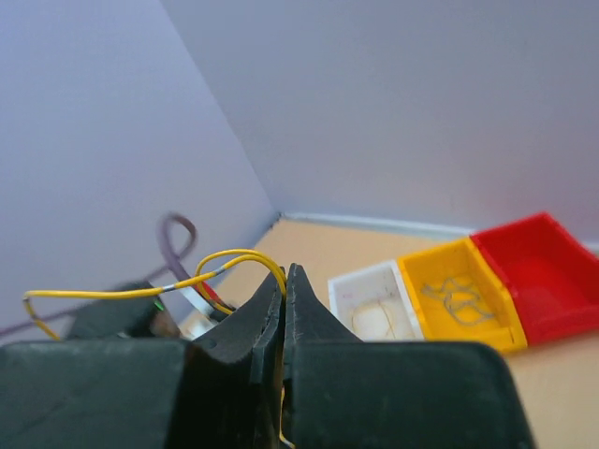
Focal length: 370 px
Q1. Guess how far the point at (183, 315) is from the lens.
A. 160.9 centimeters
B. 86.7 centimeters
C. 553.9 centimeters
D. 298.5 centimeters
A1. B.

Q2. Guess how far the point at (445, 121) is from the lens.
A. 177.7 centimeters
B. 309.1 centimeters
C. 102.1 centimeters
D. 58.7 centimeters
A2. D.

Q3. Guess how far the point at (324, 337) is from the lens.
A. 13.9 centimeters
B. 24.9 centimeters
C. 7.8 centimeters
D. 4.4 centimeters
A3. C.

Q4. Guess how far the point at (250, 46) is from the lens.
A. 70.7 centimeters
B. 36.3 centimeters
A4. A.

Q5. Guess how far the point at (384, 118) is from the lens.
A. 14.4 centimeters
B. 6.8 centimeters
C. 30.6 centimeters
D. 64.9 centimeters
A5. D.

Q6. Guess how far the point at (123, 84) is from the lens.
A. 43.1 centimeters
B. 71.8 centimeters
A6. B.

